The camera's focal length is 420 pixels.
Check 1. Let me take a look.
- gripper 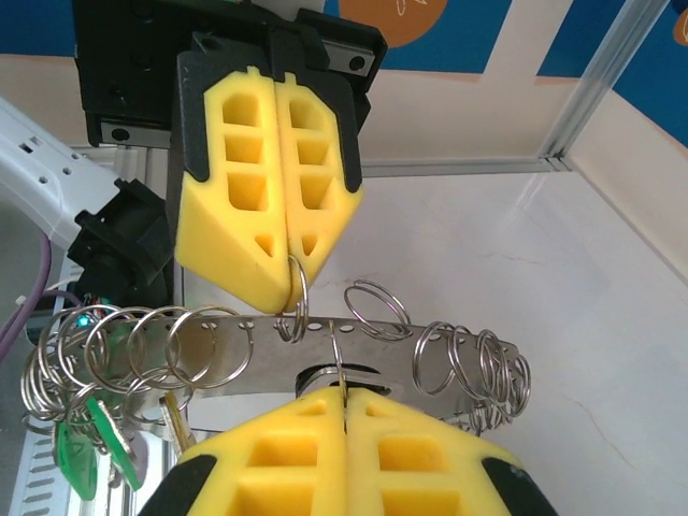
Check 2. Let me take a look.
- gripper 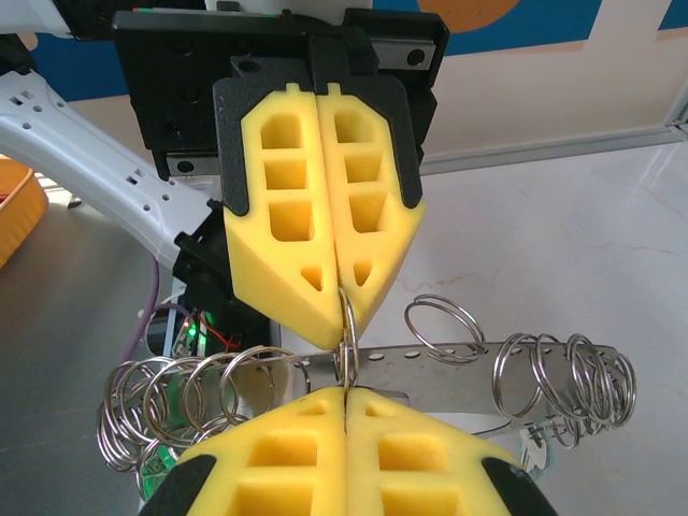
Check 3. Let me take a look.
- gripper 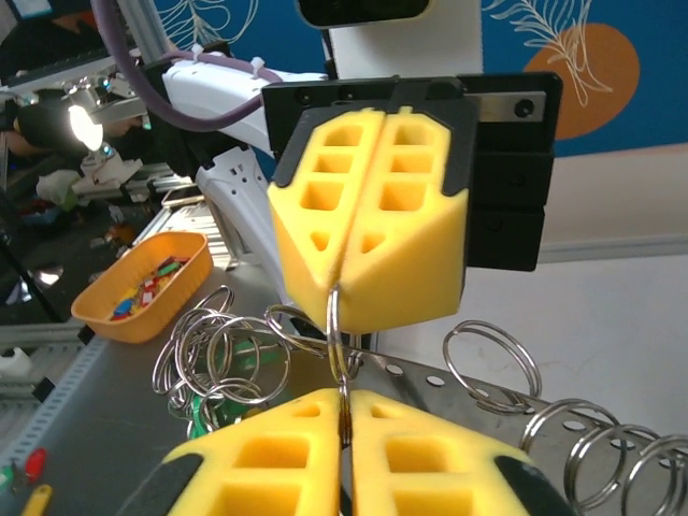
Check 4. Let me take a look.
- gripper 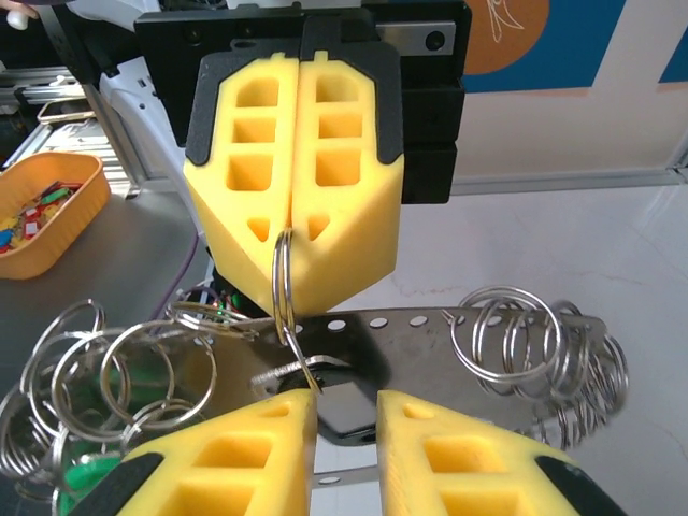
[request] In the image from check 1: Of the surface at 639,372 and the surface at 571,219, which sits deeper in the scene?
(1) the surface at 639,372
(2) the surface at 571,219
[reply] 2
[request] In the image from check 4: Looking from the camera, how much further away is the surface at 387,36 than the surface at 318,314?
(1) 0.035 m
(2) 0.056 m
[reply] 1
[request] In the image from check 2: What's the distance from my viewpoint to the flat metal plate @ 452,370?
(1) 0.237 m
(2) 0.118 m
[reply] 2
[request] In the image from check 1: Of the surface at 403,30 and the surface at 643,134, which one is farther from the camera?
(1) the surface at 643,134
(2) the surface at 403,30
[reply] 1
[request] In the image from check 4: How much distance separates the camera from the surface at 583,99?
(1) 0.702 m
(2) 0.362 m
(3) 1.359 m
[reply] 1
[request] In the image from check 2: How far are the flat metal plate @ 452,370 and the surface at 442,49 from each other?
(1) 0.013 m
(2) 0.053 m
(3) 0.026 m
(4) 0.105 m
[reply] 4
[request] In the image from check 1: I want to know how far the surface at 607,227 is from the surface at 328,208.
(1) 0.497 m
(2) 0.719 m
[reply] 2
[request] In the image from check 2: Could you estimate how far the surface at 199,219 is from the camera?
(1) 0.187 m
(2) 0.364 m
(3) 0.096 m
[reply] 2
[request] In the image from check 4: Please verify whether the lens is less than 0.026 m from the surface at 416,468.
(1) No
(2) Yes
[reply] 1
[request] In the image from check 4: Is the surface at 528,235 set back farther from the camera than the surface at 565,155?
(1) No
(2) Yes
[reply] 1
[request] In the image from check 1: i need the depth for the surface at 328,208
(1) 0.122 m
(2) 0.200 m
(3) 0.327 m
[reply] 1
